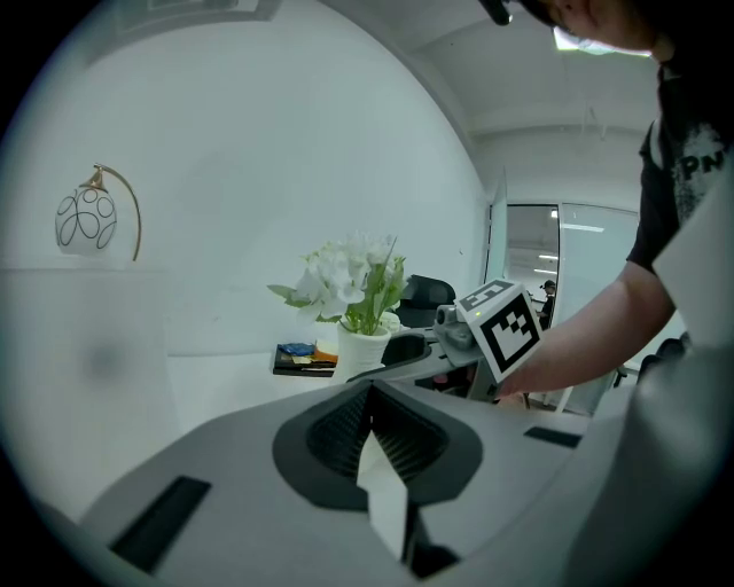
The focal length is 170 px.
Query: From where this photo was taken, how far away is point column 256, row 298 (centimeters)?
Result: 43.2
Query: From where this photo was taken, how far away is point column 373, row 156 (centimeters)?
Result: 60.3
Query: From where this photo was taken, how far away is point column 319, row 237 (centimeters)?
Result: 52.8
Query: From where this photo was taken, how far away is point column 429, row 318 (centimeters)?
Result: 90.9
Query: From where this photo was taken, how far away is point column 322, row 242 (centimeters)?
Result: 53.9
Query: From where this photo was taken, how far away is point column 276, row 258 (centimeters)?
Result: 45.3
